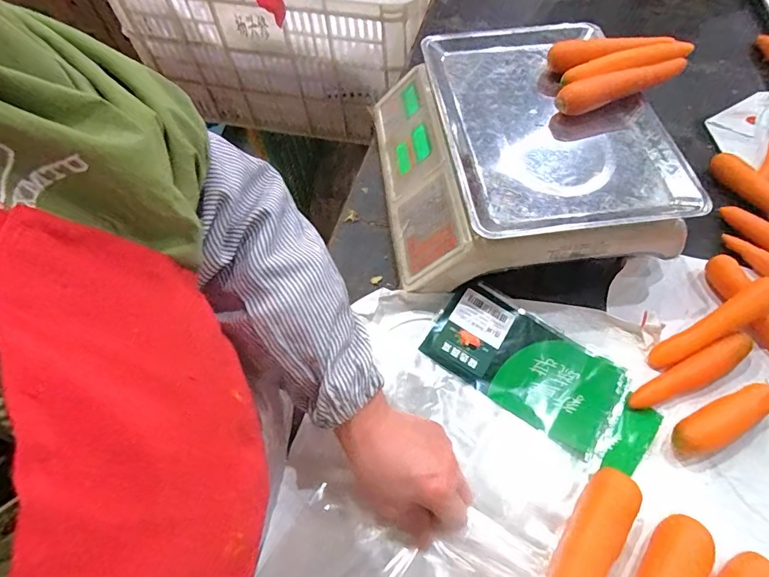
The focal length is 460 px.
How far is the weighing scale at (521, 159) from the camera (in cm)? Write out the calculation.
Opposite edges: (386, 201), (711, 201)
Actual size ≈ 40.7 cm
Size in pixels = 711 − 386 = 325 px
Depth = focal length × actual size ÷ size in pixels = 460 × 40.7 ÷ 325 = 57.6 cm
